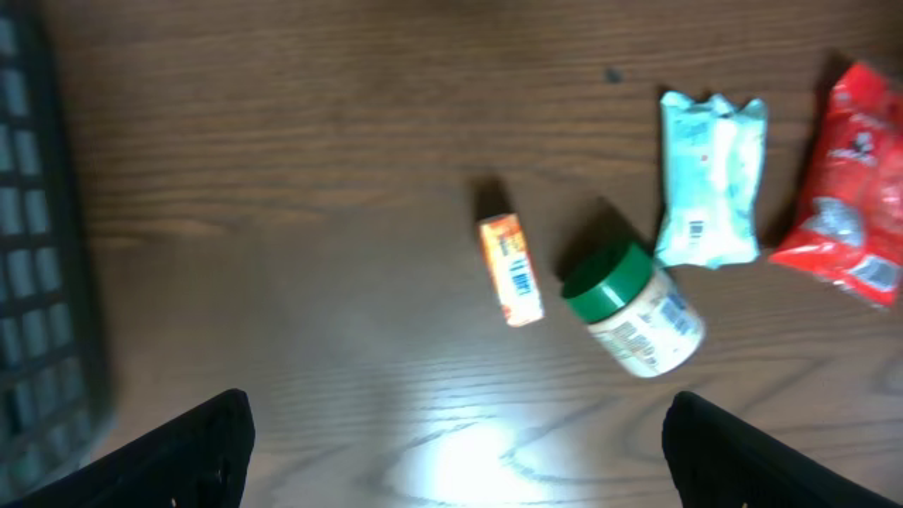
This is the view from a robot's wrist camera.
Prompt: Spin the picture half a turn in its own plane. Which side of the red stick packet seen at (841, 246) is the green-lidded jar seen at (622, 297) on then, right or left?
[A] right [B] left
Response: [A] right

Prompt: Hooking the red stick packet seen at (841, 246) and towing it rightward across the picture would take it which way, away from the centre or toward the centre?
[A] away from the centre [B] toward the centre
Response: [A] away from the centre

